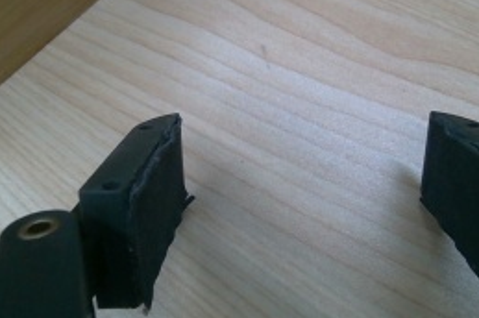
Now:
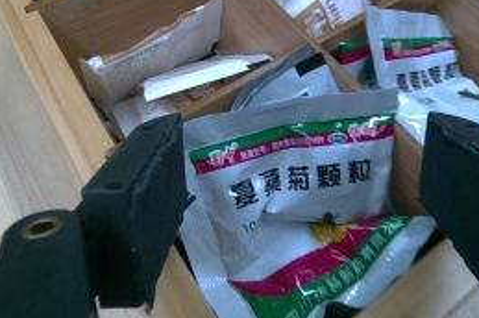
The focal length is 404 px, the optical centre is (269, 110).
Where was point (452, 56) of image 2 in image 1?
out of view
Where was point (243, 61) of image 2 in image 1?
out of view
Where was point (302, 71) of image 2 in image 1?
out of view
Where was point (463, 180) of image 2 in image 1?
on the gripper
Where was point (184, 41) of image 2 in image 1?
out of view
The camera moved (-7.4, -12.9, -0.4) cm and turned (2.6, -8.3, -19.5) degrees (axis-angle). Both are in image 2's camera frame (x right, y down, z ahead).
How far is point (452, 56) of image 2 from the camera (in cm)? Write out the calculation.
In image 1: out of view, so can't triangulate
Depth by eye ≈ 15.8 cm
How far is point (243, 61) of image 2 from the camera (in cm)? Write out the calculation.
In image 1: out of view, so can't triangulate
Depth by eye ≈ 15.4 cm
